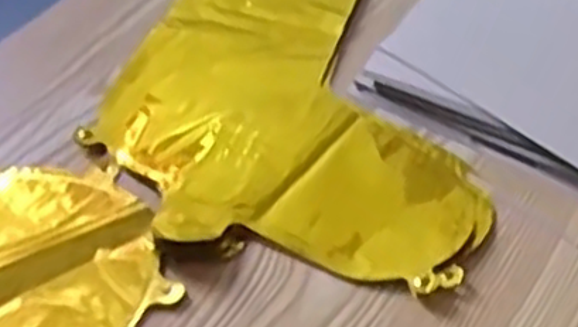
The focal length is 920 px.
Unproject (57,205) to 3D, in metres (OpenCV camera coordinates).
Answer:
(-0.137, 0.026, 0.557)

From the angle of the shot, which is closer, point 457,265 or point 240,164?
point 457,265

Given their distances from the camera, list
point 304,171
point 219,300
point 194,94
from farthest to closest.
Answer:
point 194,94 → point 304,171 → point 219,300

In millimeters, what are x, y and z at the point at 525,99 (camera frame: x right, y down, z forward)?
(157, -42, 602)

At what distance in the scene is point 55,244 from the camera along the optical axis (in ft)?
1.702

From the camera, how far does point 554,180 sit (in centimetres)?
56.1

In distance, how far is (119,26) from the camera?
692mm

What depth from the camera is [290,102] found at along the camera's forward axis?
0.614 m

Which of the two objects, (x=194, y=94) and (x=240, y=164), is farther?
(x=194, y=94)

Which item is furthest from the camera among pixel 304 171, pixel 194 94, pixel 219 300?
pixel 194 94

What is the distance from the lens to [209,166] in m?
0.565

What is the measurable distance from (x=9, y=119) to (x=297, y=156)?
0.191m

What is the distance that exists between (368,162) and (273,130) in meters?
0.066

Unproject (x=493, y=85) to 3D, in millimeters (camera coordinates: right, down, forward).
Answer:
(137, -52, 609)

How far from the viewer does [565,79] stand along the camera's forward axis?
60.9 centimetres

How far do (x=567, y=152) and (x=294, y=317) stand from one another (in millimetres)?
213

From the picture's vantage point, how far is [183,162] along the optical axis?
57.0cm

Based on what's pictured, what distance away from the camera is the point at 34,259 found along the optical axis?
1.683 feet

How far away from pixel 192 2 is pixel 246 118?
13.4 centimetres

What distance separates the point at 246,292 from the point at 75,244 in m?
0.099

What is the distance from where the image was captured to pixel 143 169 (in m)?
0.564

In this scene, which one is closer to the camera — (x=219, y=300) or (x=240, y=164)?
(x=219, y=300)

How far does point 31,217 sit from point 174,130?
10.1 centimetres
